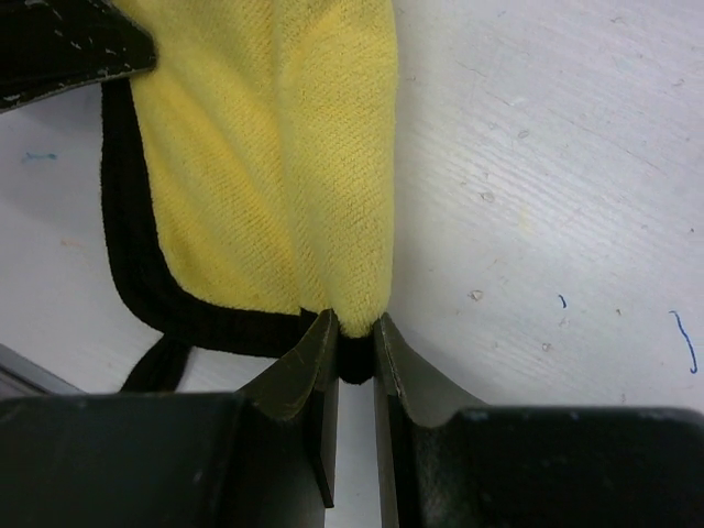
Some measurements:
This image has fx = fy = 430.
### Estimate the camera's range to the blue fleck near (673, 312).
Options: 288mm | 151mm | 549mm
151mm

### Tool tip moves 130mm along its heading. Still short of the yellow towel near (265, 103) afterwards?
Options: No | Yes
No

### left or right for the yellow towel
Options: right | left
left

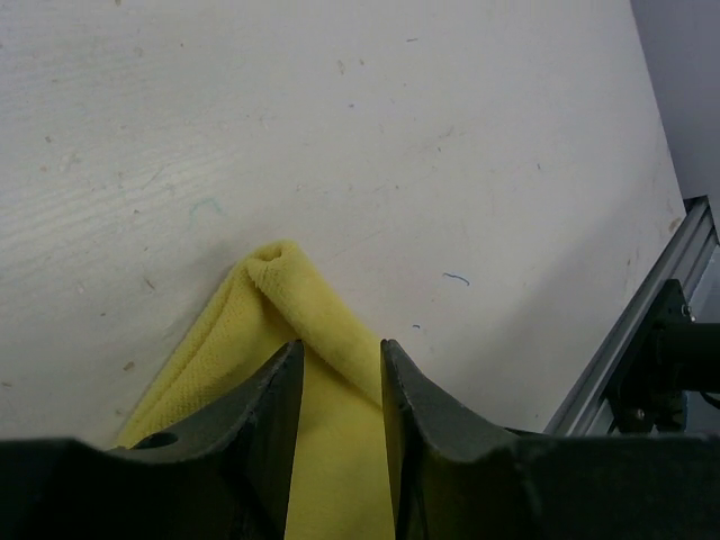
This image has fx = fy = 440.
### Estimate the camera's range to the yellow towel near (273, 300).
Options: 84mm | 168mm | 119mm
168mm

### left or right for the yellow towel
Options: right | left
left

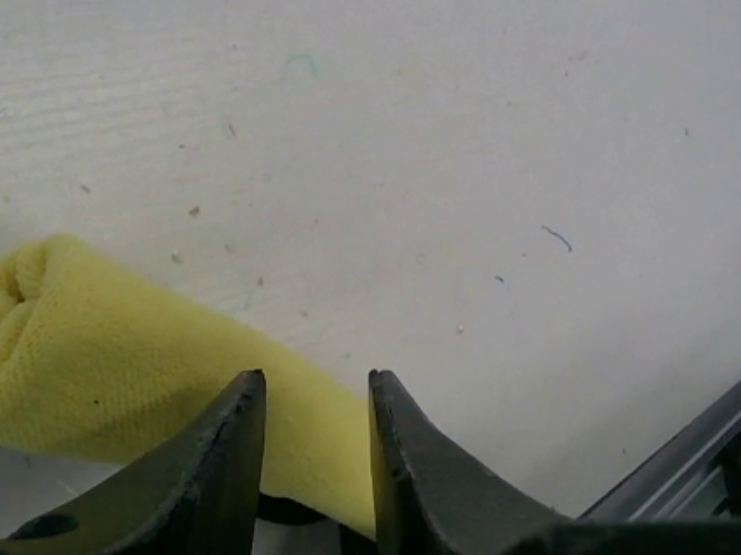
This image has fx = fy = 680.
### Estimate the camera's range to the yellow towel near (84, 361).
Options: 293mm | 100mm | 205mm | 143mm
143mm

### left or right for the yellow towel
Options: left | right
left

